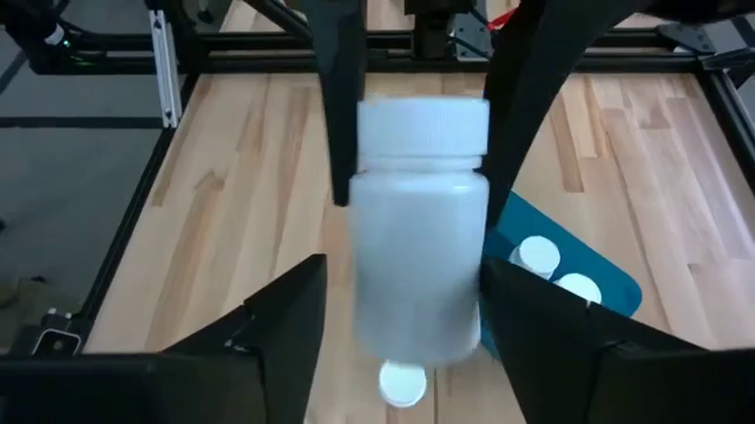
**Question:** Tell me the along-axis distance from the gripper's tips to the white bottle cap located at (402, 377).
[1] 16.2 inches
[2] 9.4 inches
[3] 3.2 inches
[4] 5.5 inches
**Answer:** [4] 5.5 inches

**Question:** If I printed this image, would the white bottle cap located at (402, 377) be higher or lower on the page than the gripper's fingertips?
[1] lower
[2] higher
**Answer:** [1] lower

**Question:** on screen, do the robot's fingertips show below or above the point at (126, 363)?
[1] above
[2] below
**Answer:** [1] above

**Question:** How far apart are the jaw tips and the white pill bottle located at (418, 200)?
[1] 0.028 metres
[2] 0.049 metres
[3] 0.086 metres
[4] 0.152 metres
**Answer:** [1] 0.028 metres

